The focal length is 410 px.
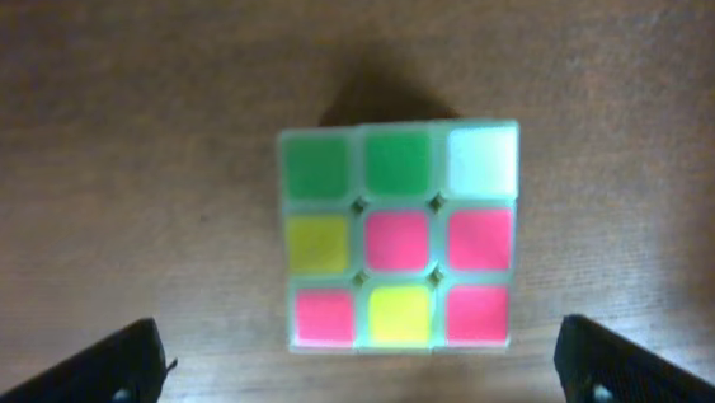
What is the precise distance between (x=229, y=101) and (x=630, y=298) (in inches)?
6.74

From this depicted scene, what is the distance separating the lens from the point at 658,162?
14.5cm

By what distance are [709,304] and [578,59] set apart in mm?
106

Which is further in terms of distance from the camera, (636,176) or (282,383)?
(282,383)

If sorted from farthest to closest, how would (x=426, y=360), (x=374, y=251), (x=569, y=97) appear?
(x=426, y=360) → (x=569, y=97) → (x=374, y=251)

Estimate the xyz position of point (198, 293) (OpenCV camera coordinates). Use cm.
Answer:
(-6.6, 3.8, 17.4)

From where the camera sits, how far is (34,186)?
17.2 cm

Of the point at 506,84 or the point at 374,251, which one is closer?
the point at 374,251

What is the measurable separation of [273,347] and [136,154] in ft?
0.316

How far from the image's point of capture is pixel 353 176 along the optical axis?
9.7 centimetres

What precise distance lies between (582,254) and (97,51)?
202 millimetres

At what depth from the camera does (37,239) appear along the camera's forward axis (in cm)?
17.6

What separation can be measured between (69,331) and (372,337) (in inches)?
6.11

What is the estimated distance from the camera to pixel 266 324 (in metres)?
0.173

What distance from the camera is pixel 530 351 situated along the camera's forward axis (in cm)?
16.4

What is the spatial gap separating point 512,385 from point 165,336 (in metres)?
0.147

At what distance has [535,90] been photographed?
145 millimetres

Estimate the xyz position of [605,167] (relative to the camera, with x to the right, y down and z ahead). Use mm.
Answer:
(91, -13, 148)

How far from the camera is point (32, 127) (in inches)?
6.58

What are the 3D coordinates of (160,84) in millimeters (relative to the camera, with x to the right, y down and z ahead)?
(-76, -45, 158)

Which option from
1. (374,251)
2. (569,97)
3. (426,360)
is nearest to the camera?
(374,251)

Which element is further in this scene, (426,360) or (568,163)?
(426,360)

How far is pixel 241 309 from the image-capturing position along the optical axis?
6.81 inches
